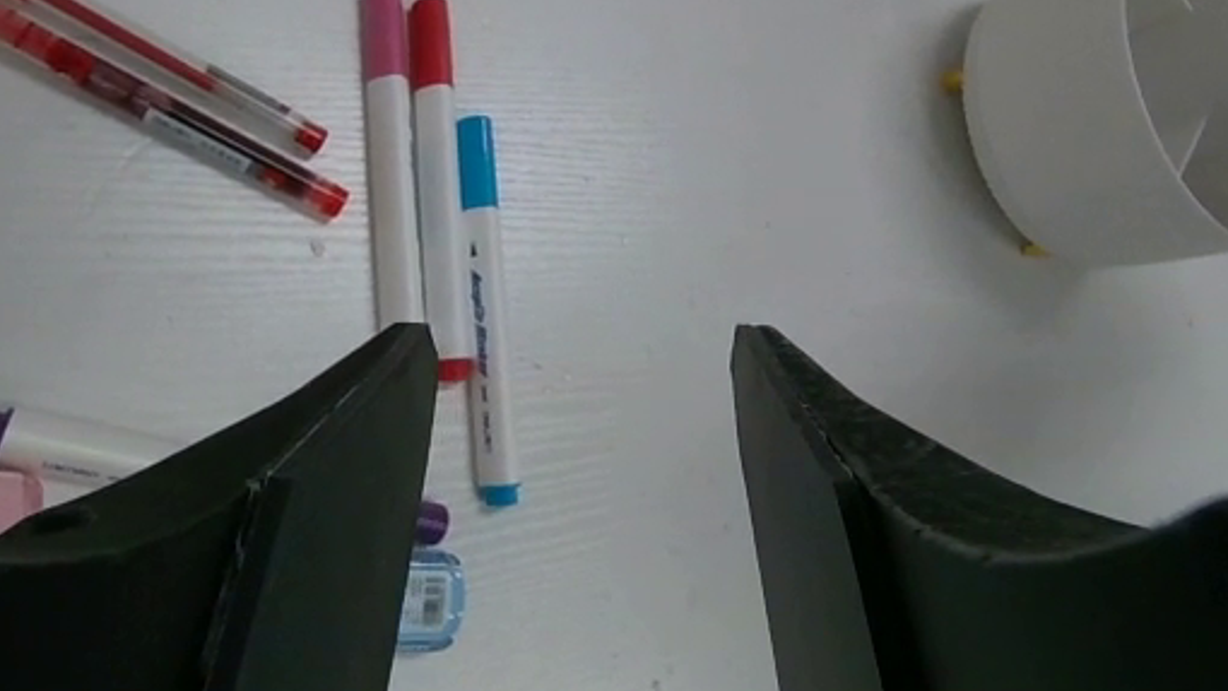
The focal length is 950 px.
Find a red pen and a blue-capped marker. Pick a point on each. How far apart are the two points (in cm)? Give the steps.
Red pen: at (213, 80), depth ≈ 26.7 cm
Blue-capped marker: at (497, 473), depth ≈ 28.3 cm
Difference in the image plane ≈ 14.0 cm
Depth difference = 28.3 - 26.7 = 1.6 cm
Distance = √(difference in the image plane² + depth difference²) = √(14.0² + 1.6²) = 14.1 cm
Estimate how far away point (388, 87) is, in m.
0.287
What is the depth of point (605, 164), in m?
0.333
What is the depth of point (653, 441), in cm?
32.3
